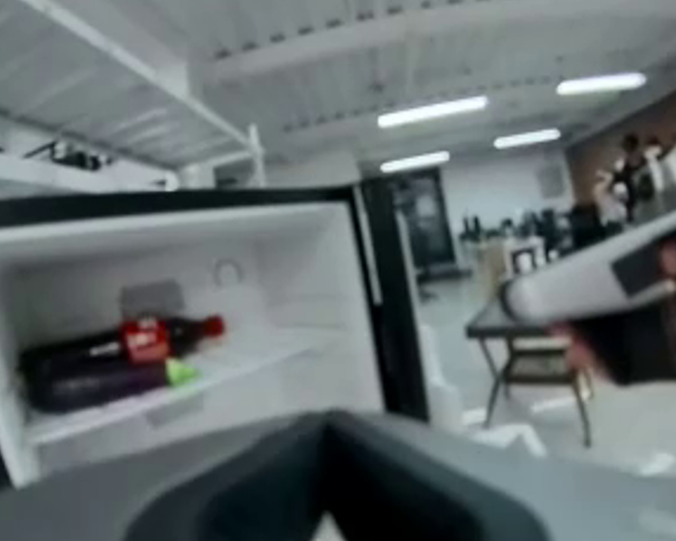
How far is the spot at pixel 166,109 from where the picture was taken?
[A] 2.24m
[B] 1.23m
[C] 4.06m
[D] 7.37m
[B] 1.23m
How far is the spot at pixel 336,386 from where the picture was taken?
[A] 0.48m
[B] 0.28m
[A] 0.48m
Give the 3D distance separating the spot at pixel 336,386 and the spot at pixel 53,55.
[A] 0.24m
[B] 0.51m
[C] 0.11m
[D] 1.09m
[D] 1.09m
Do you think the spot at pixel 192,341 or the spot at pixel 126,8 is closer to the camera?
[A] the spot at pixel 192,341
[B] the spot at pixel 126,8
[A] the spot at pixel 192,341
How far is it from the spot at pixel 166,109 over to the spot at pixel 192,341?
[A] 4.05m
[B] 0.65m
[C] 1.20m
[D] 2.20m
[C] 1.20m
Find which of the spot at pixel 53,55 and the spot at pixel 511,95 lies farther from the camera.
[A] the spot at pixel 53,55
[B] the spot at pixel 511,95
[B] the spot at pixel 511,95
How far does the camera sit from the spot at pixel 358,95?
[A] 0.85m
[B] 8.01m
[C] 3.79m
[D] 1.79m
[C] 3.79m
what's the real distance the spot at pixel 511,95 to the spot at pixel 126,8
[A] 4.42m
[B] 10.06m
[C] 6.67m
[A] 4.42m
